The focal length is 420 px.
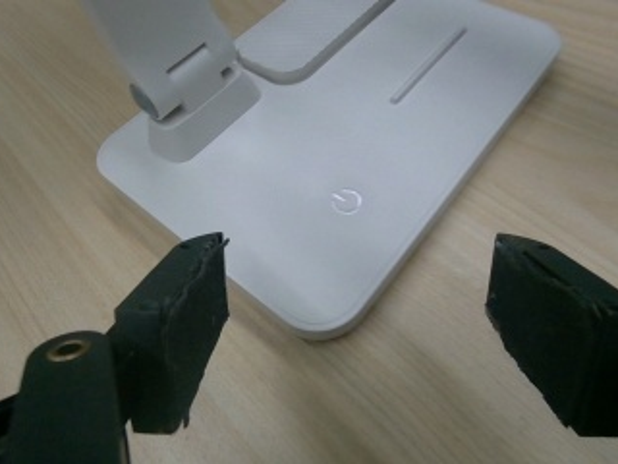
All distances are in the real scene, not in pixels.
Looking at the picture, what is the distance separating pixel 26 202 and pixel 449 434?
185 millimetres

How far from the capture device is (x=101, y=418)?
5.1 cm

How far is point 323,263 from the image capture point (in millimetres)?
140

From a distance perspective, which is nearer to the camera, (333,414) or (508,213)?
(333,414)

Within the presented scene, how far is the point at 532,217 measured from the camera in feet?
0.473

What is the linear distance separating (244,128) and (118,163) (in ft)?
0.177

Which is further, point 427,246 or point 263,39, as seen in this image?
point 263,39

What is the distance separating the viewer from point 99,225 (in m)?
0.168

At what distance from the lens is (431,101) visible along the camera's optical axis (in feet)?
0.539

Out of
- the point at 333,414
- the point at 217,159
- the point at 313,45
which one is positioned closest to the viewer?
the point at 333,414

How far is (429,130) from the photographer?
0.513 ft

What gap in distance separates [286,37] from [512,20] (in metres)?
0.103

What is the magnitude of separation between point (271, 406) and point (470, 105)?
12.9cm

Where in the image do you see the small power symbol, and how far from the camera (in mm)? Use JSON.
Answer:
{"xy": [350, 203], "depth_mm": 148}

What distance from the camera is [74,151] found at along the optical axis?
0.193 metres

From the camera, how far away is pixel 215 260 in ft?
0.291

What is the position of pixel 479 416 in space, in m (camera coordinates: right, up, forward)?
(0.047, -0.051, 0.114)

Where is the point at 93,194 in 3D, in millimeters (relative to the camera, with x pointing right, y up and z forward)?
(-90, 16, 178)
